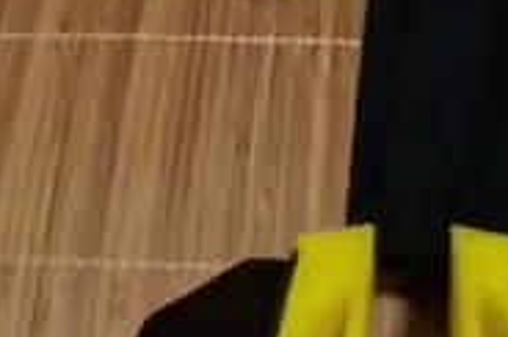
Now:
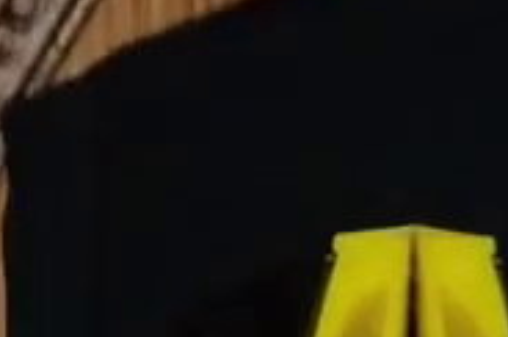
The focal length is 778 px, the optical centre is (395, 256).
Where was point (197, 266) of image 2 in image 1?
out of view
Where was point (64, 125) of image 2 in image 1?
out of view
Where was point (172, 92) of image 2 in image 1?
out of view
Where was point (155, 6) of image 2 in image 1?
out of view
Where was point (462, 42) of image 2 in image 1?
out of view
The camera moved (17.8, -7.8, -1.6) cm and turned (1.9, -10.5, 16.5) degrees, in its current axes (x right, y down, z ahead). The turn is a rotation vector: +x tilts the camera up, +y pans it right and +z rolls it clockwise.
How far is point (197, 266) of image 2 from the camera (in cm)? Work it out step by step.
Match in image 1: out of view, so can't triangulate
Depth ≈ 28.3 cm
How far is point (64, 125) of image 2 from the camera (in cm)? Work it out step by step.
Match in image 1: out of view, so can't triangulate
Depth ≈ 30.9 cm
